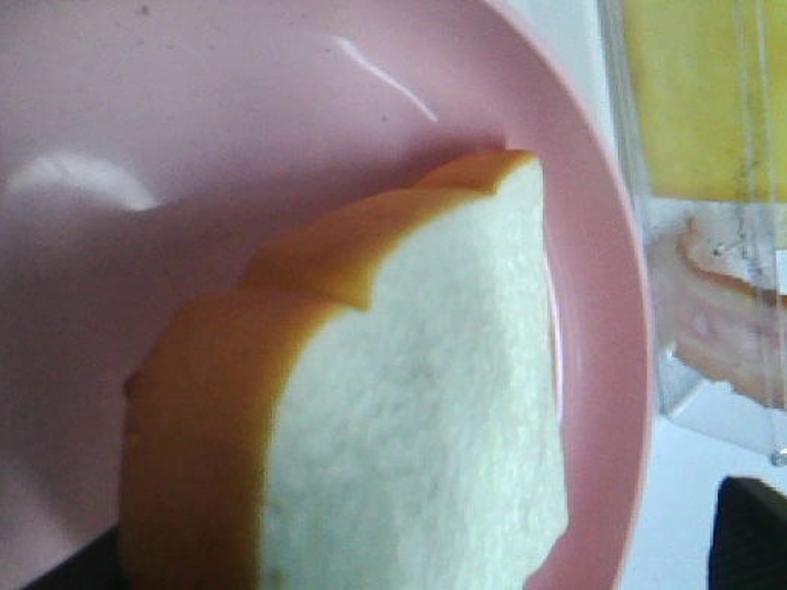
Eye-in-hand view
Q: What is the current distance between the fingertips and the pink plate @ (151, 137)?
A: 8.7 cm
